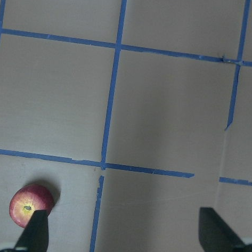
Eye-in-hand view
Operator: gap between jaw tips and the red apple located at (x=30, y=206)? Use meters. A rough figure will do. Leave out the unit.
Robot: 0.32
